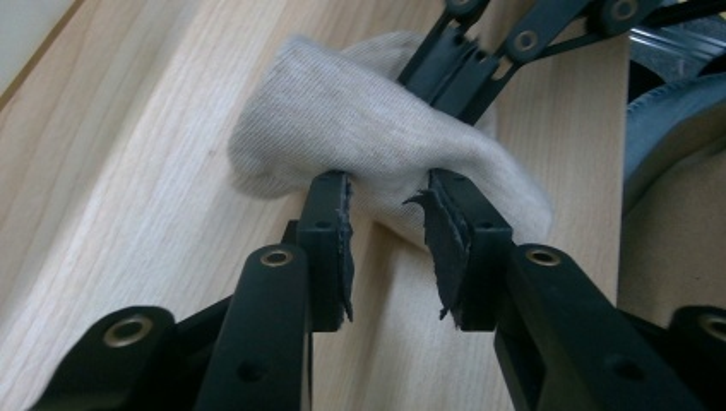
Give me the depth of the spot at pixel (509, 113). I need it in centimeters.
Depth: 16 centimeters.
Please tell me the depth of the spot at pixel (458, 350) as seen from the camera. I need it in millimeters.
The depth is 126 millimeters.
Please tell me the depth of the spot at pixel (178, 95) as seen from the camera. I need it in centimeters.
14 centimeters from the camera.
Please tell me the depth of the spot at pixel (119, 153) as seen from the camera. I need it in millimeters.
133 millimeters or so.
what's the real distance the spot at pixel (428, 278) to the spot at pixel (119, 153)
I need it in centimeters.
My estimate is 12 centimeters.
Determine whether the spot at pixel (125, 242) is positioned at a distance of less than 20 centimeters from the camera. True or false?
True.
